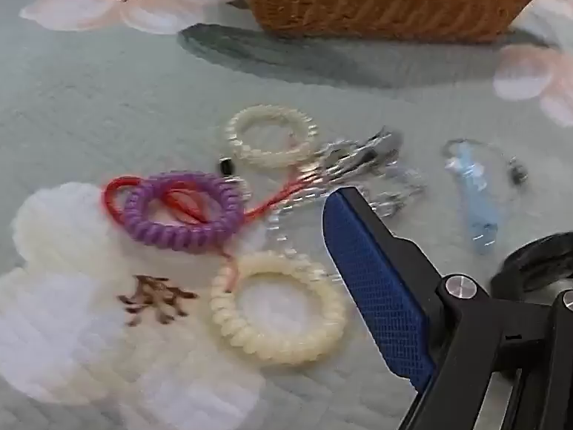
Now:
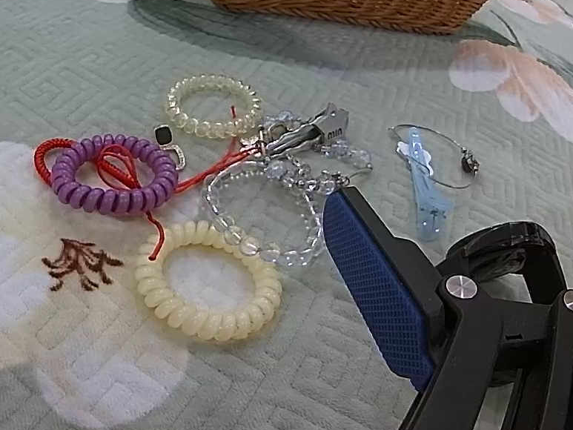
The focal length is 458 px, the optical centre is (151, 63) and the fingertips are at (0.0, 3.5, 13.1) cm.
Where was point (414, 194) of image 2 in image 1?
[467, 209]
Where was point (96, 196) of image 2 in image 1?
[169, 234]
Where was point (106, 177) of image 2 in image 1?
[175, 213]
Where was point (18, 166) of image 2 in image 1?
[87, 206]
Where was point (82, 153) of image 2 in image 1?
[150, 190]
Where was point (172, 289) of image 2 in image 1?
[245, 317]
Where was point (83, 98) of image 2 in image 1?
[146, 134]
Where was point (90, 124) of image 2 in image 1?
[156, 160]
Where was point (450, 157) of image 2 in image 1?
[500, 169]
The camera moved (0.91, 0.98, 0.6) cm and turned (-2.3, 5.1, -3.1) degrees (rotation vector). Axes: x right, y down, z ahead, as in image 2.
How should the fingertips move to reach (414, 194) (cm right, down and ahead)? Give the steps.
Match in image 1: (467, 209)
Lens distortion: too large to triangulate
Estimated depth ≈ 19.6 cm
Right of the camera ≈ 13.2 cm
Down from the camera ≈ 6.6 cm
From the fingertips = (right, down, depth) - fingertips = (13.2, 6.6, 19.6) - (0.0, 3.5, 13.1) = (13.2, 3.1, 6.5) cm
Between the fingers? no
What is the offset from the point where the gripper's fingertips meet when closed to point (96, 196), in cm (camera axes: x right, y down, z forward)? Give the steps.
Match in image 1: (169, 234)
Lens distortion: too large to triangulate
Estimated depth ≈ 17.5 cm
Right of the camera ≈ -2.2 cm
Down from the camera ≈ 5.3 cm
From the fingertips = (right, down, depth) - fingertips = (-2.2, 5.3, 17.5) - (0.0, 3.5, 13.1) = (-2.2, 1.8, 4.4) cm
Between the fingers? no
